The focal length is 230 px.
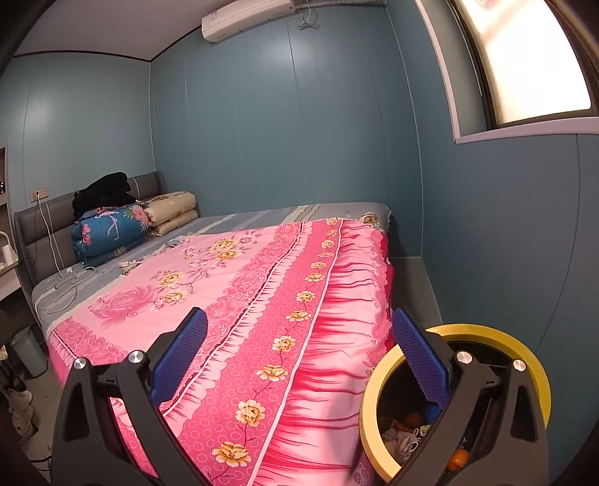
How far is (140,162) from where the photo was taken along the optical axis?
2.077 m

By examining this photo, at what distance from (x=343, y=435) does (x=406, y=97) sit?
187.8 centimetres

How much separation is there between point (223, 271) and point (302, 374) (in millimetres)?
553

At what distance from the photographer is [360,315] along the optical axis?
0.481 meters

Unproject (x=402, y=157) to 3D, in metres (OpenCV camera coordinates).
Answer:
(0.752, -0.635, 1.511)

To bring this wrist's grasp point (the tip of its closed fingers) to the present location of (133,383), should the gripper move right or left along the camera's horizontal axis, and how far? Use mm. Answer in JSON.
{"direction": "left", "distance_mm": 60}

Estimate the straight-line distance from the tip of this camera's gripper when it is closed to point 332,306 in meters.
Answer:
0.421

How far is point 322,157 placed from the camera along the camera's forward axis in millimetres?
1705

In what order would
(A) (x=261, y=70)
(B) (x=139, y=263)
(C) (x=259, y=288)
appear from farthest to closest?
1. (A) (x=261, y=70)
2. (B) (x=139, y=263)
3. (C) (x=259, y=288)

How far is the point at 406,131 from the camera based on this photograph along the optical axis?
56.13 inches

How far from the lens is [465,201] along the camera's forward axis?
28.28 inches

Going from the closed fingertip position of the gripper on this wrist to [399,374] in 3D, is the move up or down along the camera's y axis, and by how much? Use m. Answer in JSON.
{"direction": "down", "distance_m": 0.150}

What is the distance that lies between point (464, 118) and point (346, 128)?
1.038 metres

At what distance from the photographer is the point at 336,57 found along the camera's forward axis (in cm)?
136.3

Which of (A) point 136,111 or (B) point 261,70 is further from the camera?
(A) point 136,111

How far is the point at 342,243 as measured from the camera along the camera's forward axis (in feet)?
2.836

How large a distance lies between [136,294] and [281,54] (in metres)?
2.012

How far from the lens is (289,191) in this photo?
74.56 inches

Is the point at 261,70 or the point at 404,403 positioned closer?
the point at 404,403

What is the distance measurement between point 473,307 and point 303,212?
1.237 meters

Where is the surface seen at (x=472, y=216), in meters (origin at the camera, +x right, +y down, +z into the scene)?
(0.615, -0.095, 0.658)

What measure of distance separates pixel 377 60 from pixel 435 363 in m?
1.957

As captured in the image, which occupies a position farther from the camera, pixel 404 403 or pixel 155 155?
pixel 155 155

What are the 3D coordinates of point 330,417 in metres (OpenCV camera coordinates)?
(0.041, 0.249, 0.256)

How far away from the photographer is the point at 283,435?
234 millimetres

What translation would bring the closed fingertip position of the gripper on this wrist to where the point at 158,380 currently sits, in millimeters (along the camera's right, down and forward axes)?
(-55, 15, -67)

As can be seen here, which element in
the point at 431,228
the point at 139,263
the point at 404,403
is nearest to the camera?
the point at 404,403
